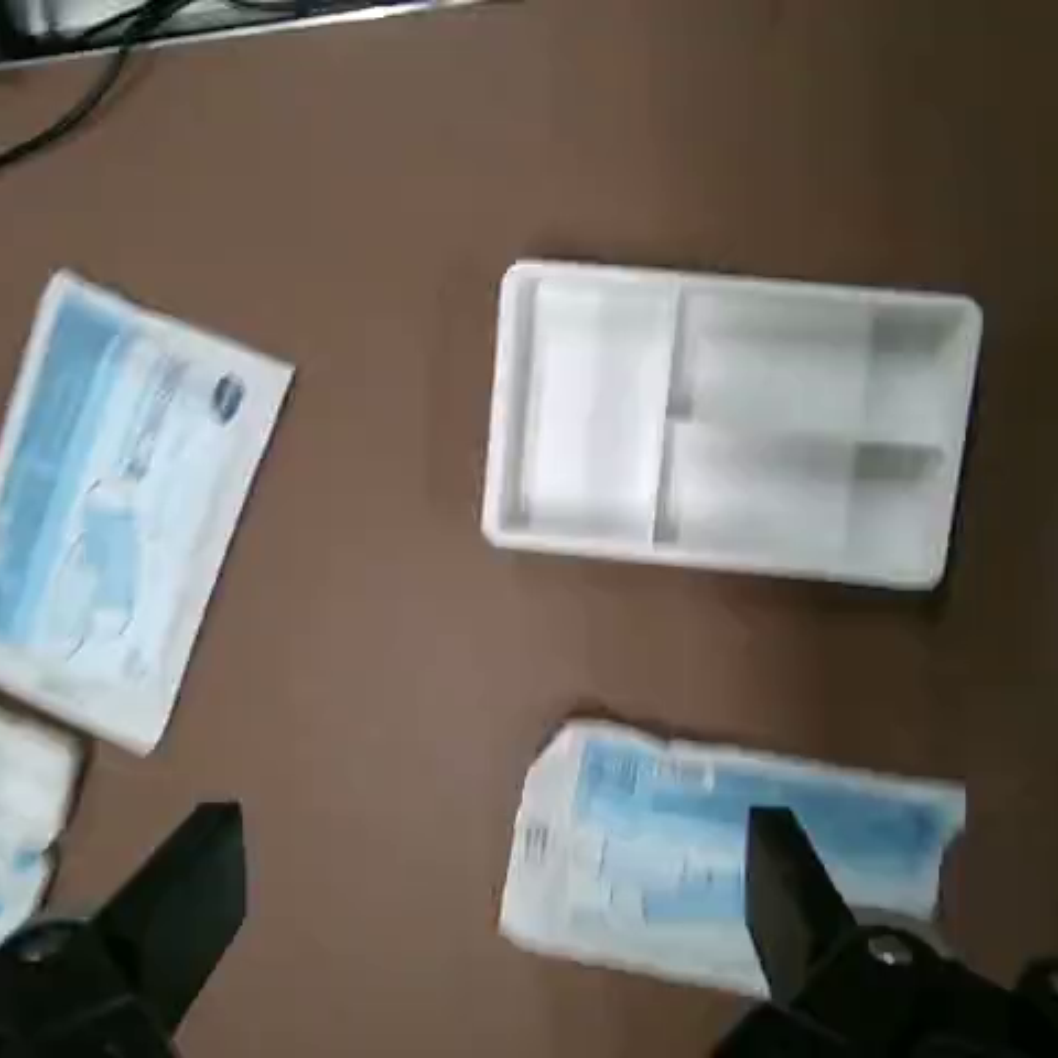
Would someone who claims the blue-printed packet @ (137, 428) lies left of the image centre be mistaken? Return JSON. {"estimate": "no"}
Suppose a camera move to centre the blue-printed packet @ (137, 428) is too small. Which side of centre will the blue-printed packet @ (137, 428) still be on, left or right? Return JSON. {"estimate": "left"}
